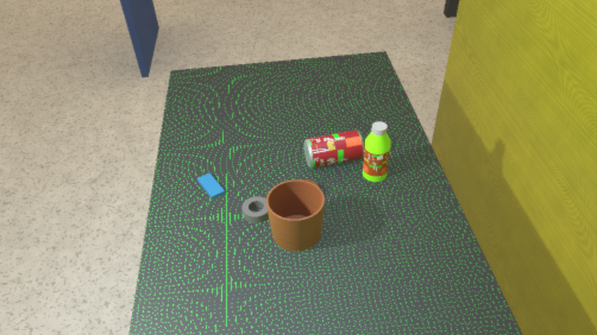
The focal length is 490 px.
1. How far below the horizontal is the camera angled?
Approximately 41°
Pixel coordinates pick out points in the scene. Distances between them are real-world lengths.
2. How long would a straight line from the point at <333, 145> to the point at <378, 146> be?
Approximately 108 mm
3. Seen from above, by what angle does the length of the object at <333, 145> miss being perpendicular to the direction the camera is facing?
Approximately 14°
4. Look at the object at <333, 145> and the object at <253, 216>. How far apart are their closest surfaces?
Approximately 135 mm
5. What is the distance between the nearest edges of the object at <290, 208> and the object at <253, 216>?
Approximately 22 mm
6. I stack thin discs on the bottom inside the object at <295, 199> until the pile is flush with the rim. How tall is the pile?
Approximately 88 mm
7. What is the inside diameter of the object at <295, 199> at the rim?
Approximately 100 mm
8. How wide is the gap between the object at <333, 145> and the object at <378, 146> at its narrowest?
Approximately 13 mm
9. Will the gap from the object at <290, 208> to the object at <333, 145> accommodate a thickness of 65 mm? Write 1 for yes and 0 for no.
1
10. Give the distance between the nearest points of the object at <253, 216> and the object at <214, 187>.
Approximately 65 mm
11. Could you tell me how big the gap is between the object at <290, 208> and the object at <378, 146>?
Approximately 161 mm
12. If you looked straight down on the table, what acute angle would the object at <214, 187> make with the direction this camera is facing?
Approximately 32°
